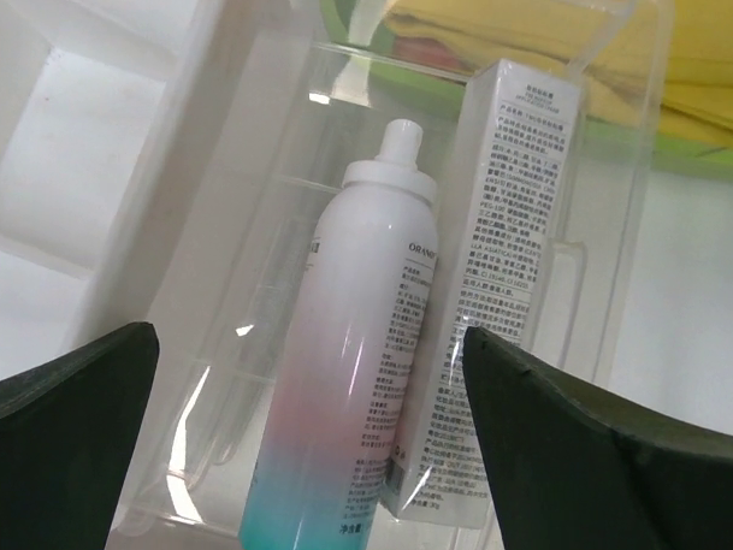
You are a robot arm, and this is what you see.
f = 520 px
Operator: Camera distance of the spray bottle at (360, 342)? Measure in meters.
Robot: 0.166 m
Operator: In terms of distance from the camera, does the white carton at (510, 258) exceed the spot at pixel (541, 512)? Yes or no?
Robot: Yes
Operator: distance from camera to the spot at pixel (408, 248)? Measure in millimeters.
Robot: 171 mm
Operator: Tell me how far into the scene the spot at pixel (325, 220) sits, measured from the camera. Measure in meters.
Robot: 0.178 m
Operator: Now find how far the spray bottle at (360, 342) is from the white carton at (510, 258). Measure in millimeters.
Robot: 58 mm
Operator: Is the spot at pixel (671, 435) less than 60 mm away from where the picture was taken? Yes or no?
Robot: No
